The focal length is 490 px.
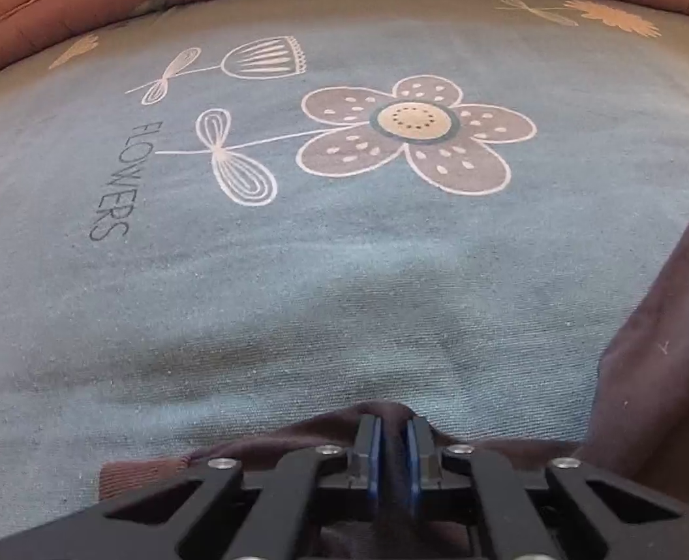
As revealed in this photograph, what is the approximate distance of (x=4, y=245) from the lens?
11.51 inches

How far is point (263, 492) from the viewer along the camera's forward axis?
0.271ft

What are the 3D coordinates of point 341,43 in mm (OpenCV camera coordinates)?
(-8, -242, 456)

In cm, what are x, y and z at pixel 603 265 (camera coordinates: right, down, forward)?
(14.1, -0.9, 23.9)

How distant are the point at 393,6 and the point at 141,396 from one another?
1.798ft

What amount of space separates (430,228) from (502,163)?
0.280ft

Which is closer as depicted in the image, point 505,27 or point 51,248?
point 51,248

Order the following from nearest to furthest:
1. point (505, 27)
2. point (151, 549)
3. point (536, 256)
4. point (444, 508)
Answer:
1. point (151, 549)
2. point (444, 508)
3. point (536, 256)
4. point (505, 27)

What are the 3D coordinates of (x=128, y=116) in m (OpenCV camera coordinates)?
(-0.197, -0.148, 0.391)

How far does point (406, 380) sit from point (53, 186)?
31.1 cm

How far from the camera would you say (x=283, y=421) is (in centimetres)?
19.4

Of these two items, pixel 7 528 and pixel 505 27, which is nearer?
pixel 7 528

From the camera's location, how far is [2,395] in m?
0.210

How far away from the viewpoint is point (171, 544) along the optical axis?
0.208ft

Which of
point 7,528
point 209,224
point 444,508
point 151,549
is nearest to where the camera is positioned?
point 151,549

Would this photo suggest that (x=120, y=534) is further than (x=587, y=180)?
No

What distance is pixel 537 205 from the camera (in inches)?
10.86

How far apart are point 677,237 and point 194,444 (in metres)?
0.293

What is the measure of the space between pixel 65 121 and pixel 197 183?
23.3 centimetres

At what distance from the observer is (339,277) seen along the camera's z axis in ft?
0.794

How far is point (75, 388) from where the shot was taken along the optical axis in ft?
0.690

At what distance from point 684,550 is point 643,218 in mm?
264

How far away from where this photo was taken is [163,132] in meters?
0.360
